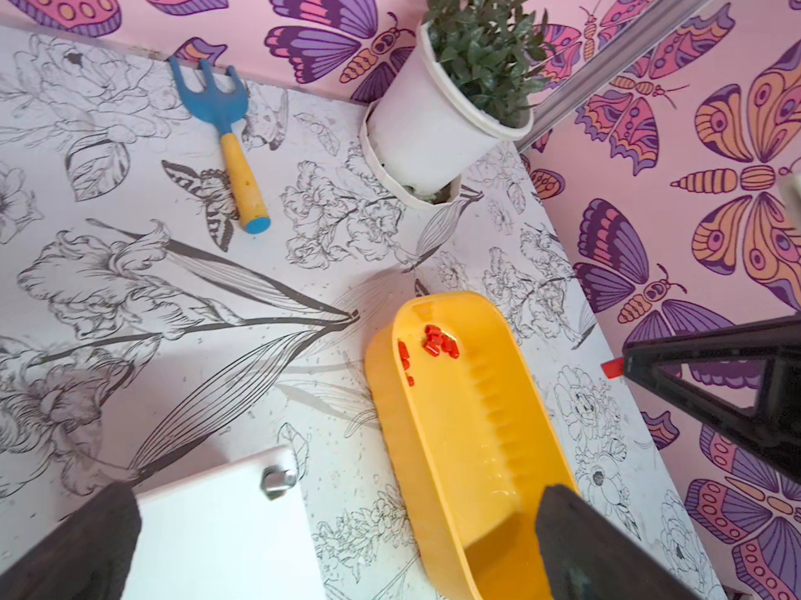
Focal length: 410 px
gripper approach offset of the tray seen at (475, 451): 0.239 m
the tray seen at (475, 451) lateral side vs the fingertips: right
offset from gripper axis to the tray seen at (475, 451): 0.141 m to the right, then 0.256 m down
